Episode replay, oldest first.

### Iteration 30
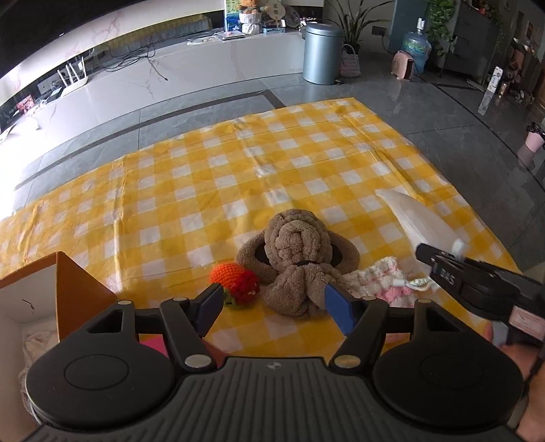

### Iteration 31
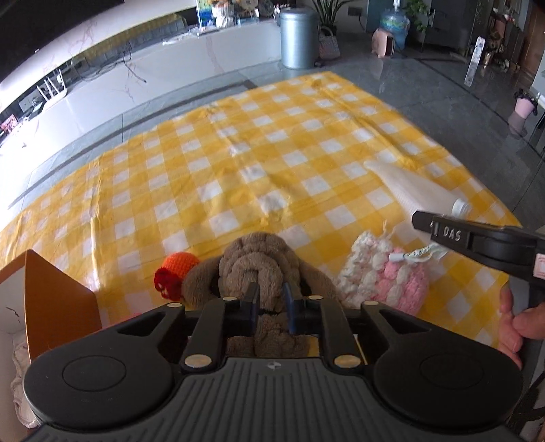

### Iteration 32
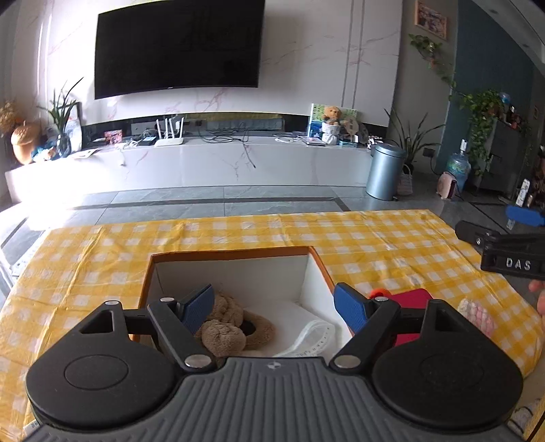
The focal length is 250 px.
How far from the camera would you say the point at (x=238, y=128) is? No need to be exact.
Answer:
Close to 71 in.
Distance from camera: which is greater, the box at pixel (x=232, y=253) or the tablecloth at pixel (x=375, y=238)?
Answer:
Looks like the tablecloth.
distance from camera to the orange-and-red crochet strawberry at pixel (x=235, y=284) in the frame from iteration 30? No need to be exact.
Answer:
It's about 10 in away.
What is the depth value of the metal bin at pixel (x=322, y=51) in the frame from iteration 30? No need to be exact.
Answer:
It's roughly 49 in from the lens.
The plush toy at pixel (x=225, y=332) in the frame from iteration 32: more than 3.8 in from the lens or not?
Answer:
Yep
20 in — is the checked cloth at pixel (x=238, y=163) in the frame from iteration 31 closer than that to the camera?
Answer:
Yep
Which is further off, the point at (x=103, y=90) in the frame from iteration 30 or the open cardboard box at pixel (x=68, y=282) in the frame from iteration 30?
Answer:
The farther one is the point at (x=103, y=90) in the frame from iteration 30.
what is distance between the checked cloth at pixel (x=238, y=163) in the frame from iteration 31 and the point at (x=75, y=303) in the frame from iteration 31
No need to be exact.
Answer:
Straight line: 11 in.
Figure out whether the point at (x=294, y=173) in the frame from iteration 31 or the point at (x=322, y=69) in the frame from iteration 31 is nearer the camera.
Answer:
The closer one is the point at (x=294, y=173) in the frame from iteration 31.
